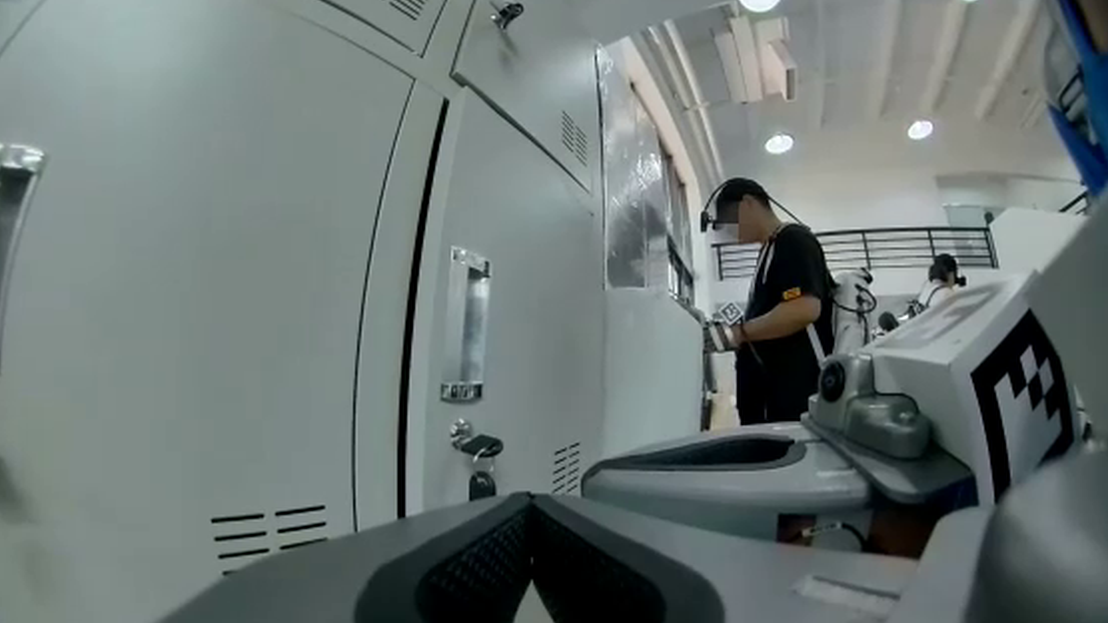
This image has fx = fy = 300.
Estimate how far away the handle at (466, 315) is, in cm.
24.7
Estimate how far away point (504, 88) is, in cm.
26.2
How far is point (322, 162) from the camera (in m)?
0.15
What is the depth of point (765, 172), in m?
4.40
